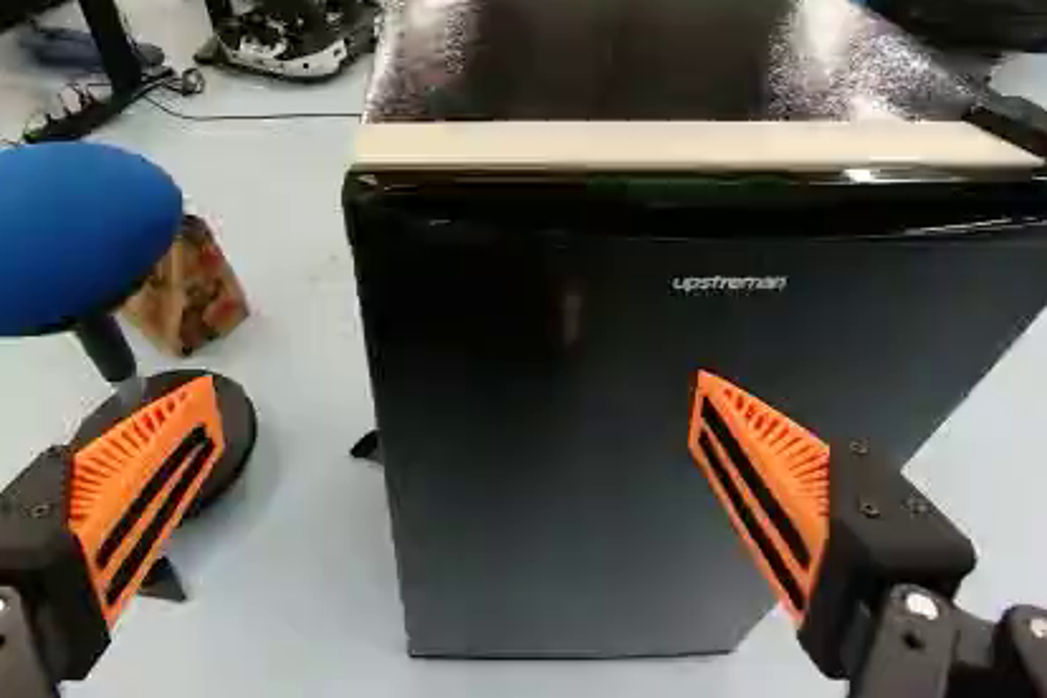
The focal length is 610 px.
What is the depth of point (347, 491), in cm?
103.3
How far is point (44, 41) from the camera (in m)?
2.411
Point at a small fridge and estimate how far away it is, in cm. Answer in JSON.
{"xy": [630, 183], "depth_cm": 33.7}
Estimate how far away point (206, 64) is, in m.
2.328
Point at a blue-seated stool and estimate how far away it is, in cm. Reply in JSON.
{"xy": [29, 241], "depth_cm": 68.4}
